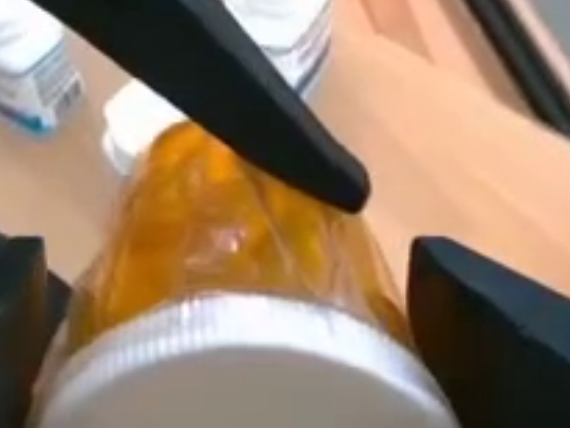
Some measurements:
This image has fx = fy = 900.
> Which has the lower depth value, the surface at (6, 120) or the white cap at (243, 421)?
the white cap at (243, 421)
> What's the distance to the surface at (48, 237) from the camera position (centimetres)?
39.3 cm
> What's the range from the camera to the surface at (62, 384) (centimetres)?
8.2 cm
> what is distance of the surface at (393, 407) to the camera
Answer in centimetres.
8.2 cm
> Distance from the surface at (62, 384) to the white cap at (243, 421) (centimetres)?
1.7 cm
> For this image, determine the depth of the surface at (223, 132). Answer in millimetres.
111 mm
